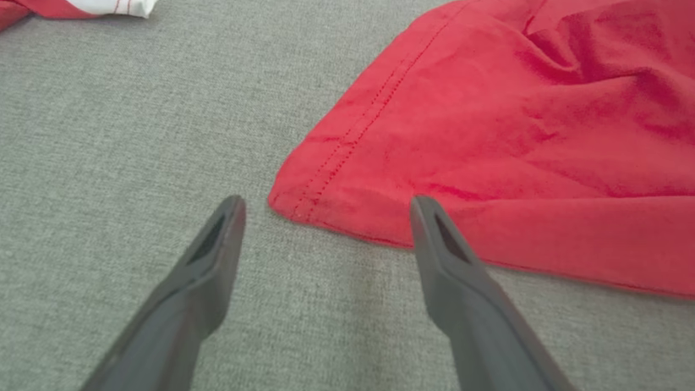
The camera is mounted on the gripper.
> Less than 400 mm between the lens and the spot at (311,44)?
Yes.
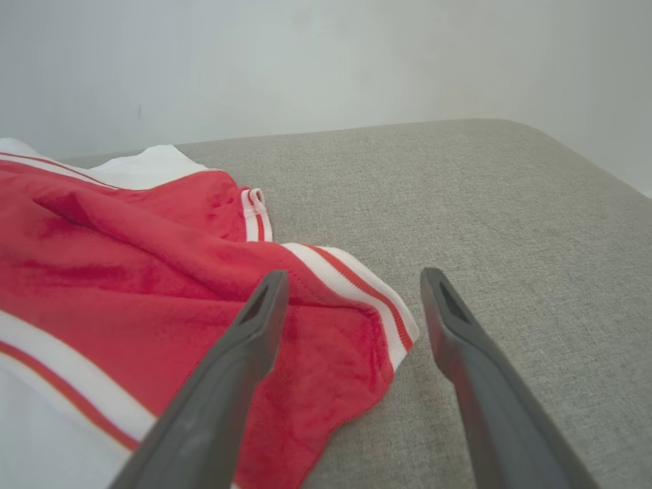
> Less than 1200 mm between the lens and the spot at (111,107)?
Yes.
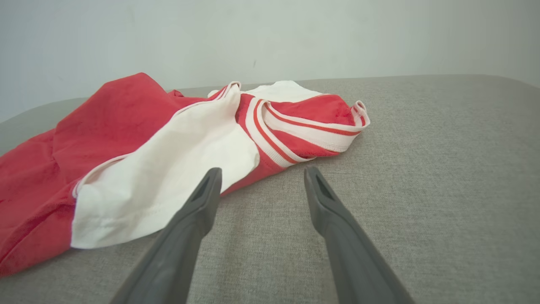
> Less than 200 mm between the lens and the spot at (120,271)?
Yes.
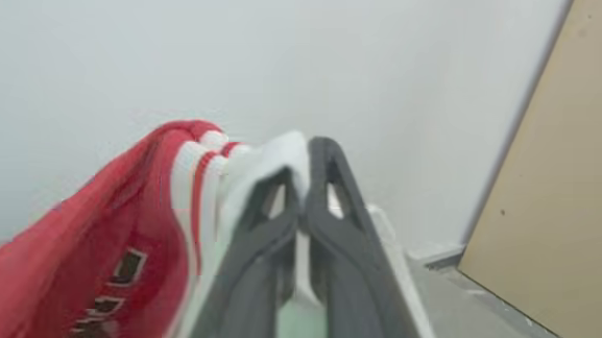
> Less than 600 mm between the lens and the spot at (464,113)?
No.
